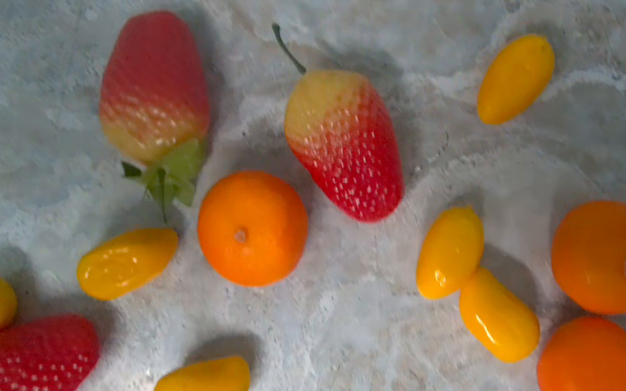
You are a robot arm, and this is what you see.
Input: What is the depth value of pixel 214,73?
1) 40.5 cm 2) 20.2 cm 3) 162.0 cm 4) 81.0 cm
Output: 2) 20.2 cm
Input: Seen from the camera, which is farther off, pixel 92,85 or pixel 573,28?
1) pixel 92,85 2) pixel 573,28
Output: 1) pixel 92,85
Input: Which has the larger distance to the camera, pixel 113,124 or pixel 137,320?
1) pixel 113,124 2) pixel 137,320
Output: 2) pixel 137,320
Input: Taking 40 cm as the threshold, is pixel 24,126 beyond it from the camera?
1) Yes 2) No
Output: 2) No
Input: I need to know: is pixel 307,59 over 40 cm from the camera?
1) Yes 2) No
Output: 2) No
Input: Estimate, in the real 3D scene, the distance from pixel 92,85 to pixel 307,59.
1) 14.0 cm 2) 6.4 cm 3) 9.5 cm 4) 20.7 cm
Output: 3) 9.5 cm
